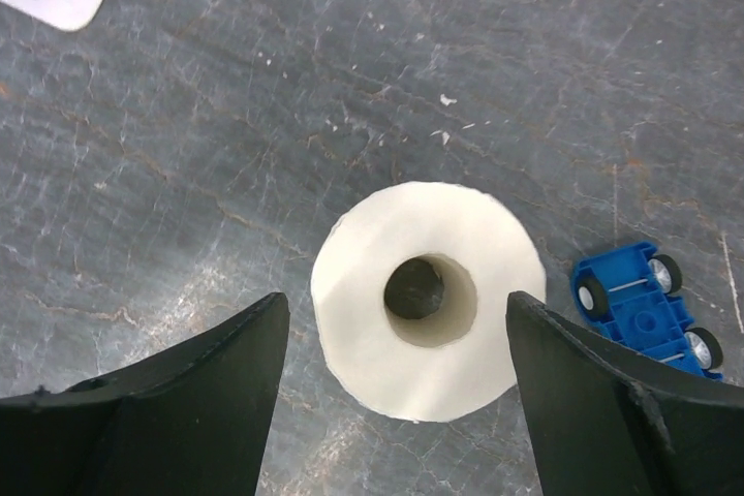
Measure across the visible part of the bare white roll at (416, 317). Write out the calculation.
True size ≈ 10.0 cm
Opposite edges: (383, 413), (462, 186)
Size in pixels = √((462 - 383)² + (413 - 186)²) = 240 px
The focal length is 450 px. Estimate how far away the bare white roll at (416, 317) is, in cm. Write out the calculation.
Depth = focal length · true size / size in pixels = 450 · 10.0 / 240 = 18.8 cm
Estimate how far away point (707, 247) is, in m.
0.302
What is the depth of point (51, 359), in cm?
27.4
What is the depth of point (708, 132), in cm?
30.5
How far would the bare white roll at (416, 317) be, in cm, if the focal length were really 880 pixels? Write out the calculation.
Depth = focal length · true size / size in pixels = 880 · 10.0 / 240 = 36.7 cm
